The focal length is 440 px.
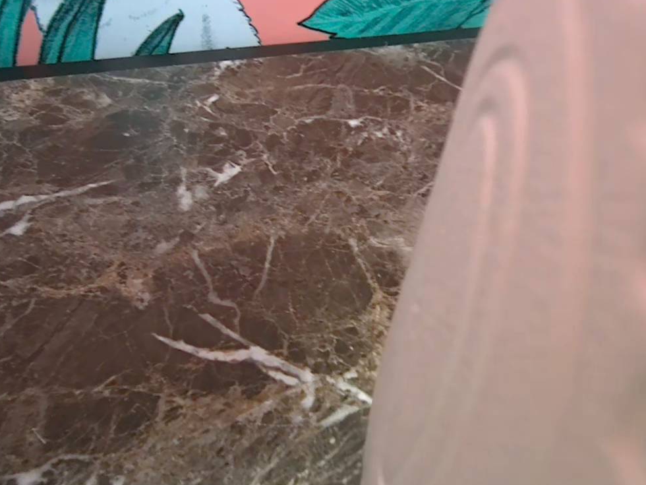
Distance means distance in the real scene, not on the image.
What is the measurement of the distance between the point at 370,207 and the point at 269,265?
0.075m

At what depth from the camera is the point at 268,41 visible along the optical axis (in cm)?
36.5

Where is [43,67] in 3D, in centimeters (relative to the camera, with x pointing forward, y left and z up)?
(30.1, 16.9, 9.9)

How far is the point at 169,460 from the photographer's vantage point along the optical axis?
0.196 meters

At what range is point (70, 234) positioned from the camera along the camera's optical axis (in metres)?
0.241

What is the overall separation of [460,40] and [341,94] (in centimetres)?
14.3

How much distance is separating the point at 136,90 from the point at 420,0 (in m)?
0.247

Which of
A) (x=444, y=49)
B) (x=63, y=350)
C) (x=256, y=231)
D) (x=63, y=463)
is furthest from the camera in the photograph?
(x=444, y=49)

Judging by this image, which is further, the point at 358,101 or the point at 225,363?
the point at 358,101

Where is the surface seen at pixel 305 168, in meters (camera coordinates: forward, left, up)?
(0.289, 0.010, 0.043)

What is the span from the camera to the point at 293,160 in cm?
29.0

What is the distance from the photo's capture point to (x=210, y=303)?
9.23 inches

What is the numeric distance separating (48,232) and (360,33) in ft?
0.931

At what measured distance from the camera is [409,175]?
30.1 centimetres

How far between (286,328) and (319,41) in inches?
8.86

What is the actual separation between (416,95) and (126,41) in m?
0.207

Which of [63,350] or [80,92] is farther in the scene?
[80,92]

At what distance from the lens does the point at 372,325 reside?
24.2 centimetres

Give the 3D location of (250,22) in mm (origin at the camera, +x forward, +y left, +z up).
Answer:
(352, 52, 153)

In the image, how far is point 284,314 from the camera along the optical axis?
0.780ft

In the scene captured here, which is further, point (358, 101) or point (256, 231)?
point (358, 101)

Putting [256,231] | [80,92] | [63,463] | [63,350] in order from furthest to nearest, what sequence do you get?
[80,92] → [256,231] → [63,350] → [63,463]

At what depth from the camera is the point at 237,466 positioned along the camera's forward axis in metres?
0.199
